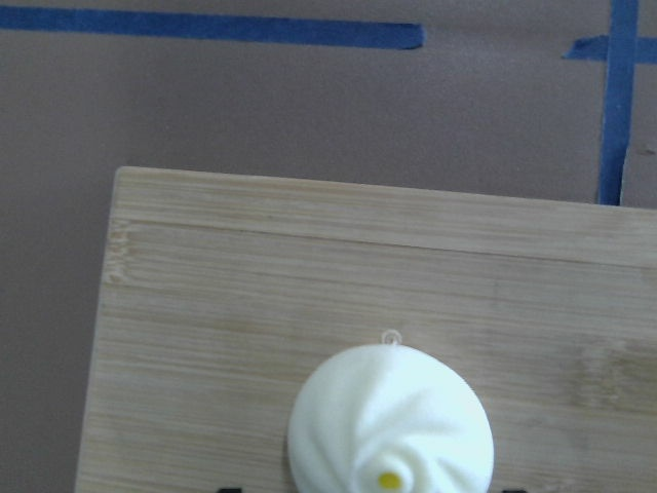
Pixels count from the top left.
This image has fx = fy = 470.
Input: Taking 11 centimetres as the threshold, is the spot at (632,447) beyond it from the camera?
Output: Yes.
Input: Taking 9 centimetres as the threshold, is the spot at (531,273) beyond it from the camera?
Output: Yes.
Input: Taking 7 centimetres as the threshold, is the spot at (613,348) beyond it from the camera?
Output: Yes.
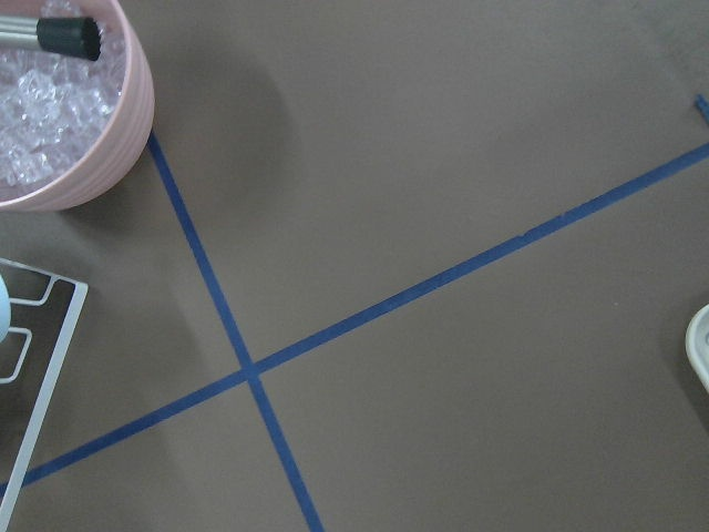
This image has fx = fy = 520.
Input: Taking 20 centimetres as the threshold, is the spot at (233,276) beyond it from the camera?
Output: Yes.
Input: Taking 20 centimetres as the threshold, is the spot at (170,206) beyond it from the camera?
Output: Yes.
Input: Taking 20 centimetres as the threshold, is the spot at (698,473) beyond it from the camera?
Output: Yes.
